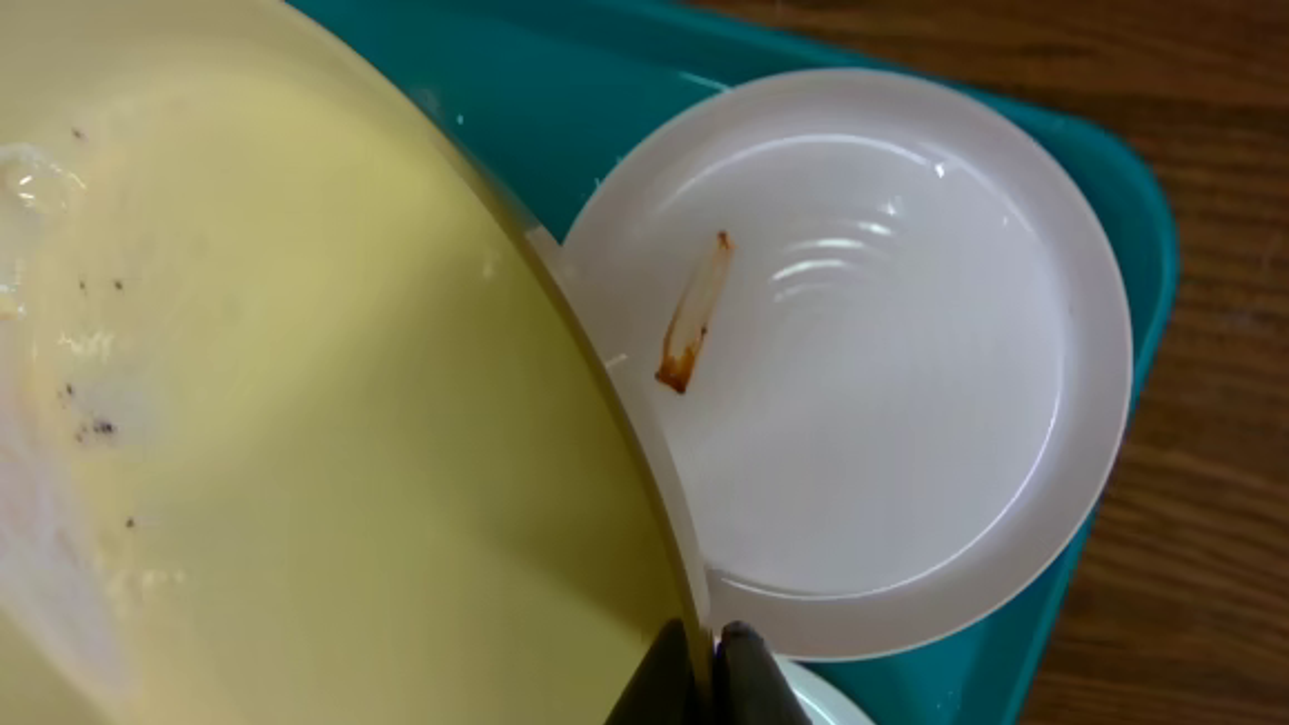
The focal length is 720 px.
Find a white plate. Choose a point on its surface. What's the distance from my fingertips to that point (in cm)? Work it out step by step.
Where the fingertips would meet: pixel (704, 662), depth ≈ 9.5 cm
White plate: pixel (893, 425), depth ≈ 24.5 cm
Forward = object depth − fingertip depth = 24.5 − 9.5 = 15.0 cm
Right of the fingertips ≈ 6.4 cm
Down from the fingertips ≈ -2.5 cm
Straight-line distance = √(forward² + right² + down²) = √(15.0² + 6.4² + (-2.5)²) = 16.5 cm
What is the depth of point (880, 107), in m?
0.216
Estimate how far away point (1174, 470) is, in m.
0.248
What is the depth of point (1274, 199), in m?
0.233
